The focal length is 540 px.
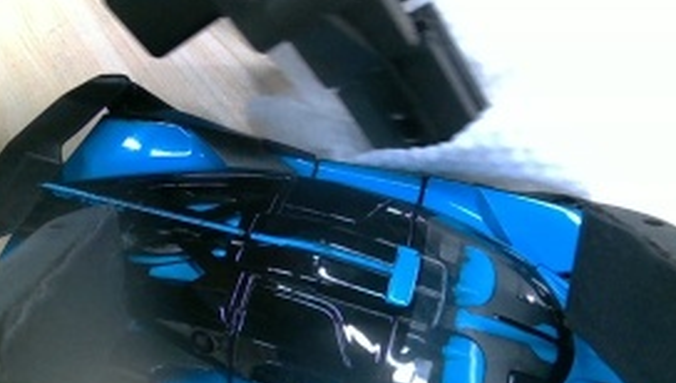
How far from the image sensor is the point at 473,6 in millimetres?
196

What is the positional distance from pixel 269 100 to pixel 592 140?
0.311 feet

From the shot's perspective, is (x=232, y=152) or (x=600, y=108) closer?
(x=232, y=152)

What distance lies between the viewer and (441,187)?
119 mm

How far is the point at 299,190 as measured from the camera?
108 millimetres

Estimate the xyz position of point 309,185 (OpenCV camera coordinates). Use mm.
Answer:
(-6, -1, 109)

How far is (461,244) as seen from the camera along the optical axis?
0.361ft

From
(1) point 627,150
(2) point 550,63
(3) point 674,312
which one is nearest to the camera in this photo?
(3) point 674,312

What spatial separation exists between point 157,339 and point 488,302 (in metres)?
0.06

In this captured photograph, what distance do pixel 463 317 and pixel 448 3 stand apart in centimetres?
13.2

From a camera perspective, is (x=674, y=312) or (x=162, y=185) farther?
(x=162, y=185)

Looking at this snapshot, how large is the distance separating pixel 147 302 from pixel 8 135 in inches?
3.90

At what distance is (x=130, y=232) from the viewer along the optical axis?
105 mm

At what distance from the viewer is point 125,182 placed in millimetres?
114

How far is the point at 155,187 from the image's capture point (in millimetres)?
112

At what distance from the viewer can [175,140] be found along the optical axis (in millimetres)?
120

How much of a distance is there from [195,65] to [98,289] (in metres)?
0.12

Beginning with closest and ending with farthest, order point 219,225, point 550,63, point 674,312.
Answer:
1. point 674,312
2. point 219,225
3. point 550,63

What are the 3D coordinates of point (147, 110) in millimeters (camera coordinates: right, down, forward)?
(-45, -19, 125)

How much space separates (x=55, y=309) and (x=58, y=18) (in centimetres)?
16.8

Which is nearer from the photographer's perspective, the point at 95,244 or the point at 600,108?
the point at 95,244

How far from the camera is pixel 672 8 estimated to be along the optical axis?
194 mm

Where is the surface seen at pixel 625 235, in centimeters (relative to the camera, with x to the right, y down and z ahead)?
(4.0, 0.6, 7.8)
